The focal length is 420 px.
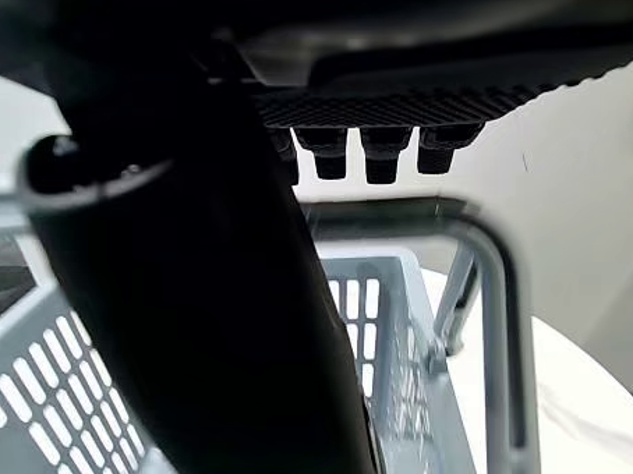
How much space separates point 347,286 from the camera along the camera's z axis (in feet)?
0.990

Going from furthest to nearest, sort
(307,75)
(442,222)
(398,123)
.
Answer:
(442,222) > (398,123) > (307,75)

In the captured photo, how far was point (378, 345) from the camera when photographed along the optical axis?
12.34 inches

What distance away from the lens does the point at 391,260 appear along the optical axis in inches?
11.14

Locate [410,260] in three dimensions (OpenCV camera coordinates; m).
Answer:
(0.065, 0.016, 0.281)

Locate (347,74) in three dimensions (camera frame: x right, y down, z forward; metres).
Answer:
(0.005, -0.023, 0.061)

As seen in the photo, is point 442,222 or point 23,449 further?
point 23,449

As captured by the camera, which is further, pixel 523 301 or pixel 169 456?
pixel 523 301

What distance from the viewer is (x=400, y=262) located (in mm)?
278

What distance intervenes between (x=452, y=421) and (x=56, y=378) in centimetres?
25.7

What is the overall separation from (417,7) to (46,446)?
33.2 centimetres

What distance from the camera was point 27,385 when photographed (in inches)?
10.70

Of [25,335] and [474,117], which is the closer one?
[474,117]

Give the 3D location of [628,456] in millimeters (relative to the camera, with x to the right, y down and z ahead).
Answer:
(274, 193, 337)

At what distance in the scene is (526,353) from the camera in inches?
4.34

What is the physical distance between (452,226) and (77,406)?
305mm

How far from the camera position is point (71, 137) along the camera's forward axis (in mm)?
58

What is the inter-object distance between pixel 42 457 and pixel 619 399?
0.491 meters

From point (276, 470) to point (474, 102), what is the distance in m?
0.070

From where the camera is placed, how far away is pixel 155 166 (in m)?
0.055

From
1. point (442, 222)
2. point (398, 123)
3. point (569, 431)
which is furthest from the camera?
point (569, 431)

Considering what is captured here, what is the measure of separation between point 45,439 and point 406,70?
322 mm

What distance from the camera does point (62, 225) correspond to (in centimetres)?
5.3
